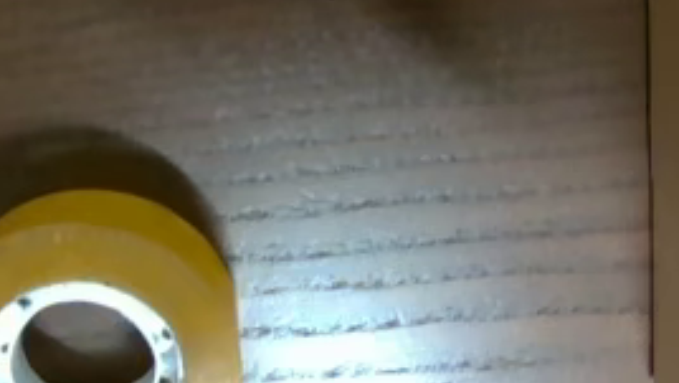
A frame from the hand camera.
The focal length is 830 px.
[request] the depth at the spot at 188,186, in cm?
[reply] Estimated at 14.5 centimetres.
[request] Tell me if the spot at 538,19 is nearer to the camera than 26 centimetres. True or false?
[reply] True
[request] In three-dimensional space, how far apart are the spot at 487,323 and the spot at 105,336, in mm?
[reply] Estimated: 73 millimetres.
